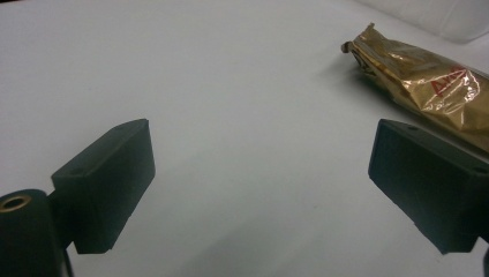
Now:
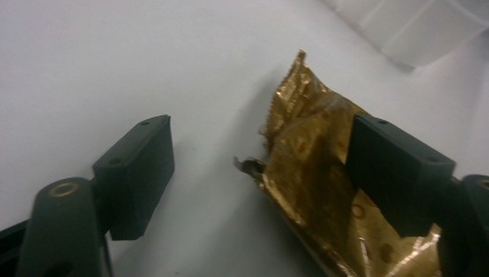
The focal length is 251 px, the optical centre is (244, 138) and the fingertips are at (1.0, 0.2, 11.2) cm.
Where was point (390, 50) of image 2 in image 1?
[446, 33]
